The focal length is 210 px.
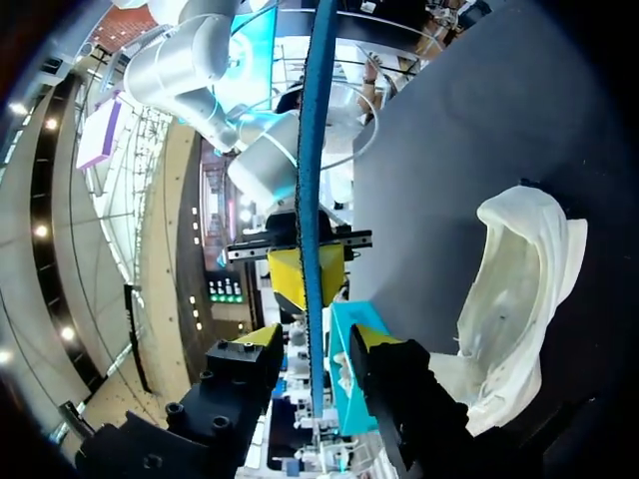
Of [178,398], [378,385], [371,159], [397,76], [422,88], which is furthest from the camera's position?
[178,398]

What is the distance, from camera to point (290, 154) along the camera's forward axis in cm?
31.2

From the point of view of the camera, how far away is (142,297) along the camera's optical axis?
3.936m

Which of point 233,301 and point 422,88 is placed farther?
point 233,301

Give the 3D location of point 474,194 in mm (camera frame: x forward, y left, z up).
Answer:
(233, -222, 71)

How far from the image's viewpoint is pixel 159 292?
4.418 m

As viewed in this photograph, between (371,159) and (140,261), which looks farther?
(140,261)

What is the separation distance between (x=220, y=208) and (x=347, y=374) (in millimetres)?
6577

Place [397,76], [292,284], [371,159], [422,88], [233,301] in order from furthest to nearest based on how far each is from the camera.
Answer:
[233,301], [397,76], [371,159], [422,88], [292,284]

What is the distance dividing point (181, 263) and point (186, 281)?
1.954 ft

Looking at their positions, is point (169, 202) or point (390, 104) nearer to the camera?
point (390, 104)

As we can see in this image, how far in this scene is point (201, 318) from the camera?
5.881m

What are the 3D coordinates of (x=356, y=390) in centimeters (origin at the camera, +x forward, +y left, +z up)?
(37.8, -8.6, -32.1)

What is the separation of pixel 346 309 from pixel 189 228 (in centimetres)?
635.6

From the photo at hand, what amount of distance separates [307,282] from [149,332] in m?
6.279

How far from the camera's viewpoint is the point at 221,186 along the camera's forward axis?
5981 mm

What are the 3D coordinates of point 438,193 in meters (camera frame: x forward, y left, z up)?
(0.325, -0.215, 0.091)

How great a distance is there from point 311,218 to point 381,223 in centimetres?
58.1

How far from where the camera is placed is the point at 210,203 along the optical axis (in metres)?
6.047

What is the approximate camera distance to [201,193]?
5930 mm

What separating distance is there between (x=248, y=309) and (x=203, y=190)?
13.642ft

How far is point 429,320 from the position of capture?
34.8cm

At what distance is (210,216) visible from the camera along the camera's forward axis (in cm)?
612.7
